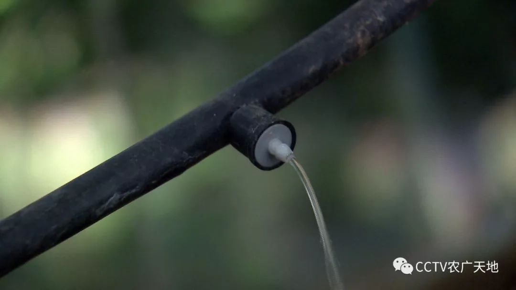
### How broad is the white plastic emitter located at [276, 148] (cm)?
I'd estimate 1.5 cm.

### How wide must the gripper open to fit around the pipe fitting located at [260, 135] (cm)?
The pipe fitting located at [260, 135]: about 1.6 cm.

